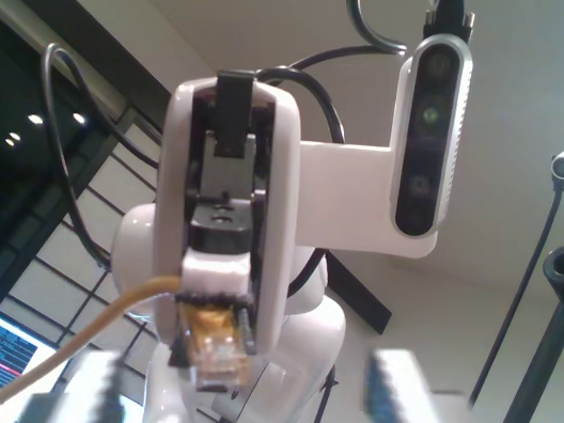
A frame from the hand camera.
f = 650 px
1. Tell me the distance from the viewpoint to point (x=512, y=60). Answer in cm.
202.3 centimetres.
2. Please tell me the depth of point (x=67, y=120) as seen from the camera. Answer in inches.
111.1 inches.
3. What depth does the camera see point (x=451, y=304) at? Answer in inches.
131.0 inches.
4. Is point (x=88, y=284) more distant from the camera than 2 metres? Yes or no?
Yes.
